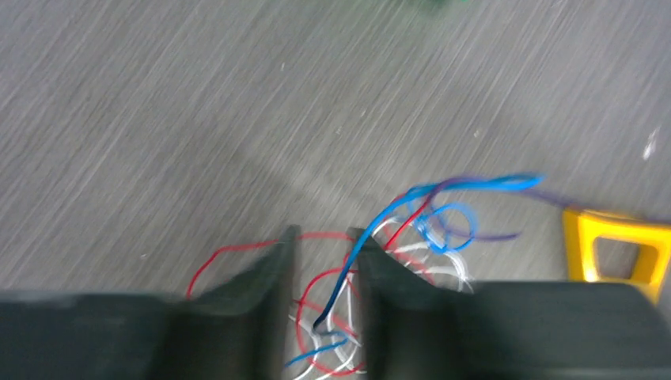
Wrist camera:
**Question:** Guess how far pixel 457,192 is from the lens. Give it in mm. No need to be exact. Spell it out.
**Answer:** two hundred fifty-eight millimetres

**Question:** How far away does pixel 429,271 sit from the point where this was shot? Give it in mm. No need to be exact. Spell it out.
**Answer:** two hundred fifty-three millimetres

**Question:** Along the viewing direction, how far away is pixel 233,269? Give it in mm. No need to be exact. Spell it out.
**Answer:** two hundred twenty-eight millimetres

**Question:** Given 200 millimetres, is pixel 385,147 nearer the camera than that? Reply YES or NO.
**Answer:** NO

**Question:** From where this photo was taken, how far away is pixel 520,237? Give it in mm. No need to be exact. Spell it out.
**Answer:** two hundred sixty-eight millimetres

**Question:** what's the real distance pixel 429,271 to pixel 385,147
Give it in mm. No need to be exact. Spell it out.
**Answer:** ninety-seven millimetres

